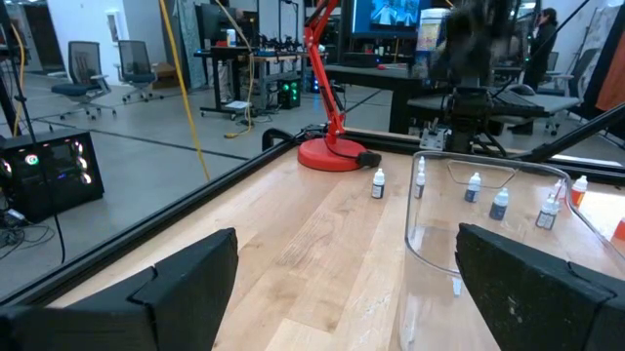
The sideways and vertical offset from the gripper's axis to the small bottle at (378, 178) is 9.3 centimetres right and 12.3 centimetres down.
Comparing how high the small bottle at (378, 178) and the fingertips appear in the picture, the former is higher.
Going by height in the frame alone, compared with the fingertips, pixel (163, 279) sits lower.
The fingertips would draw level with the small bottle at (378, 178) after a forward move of 39.5 centimetres.
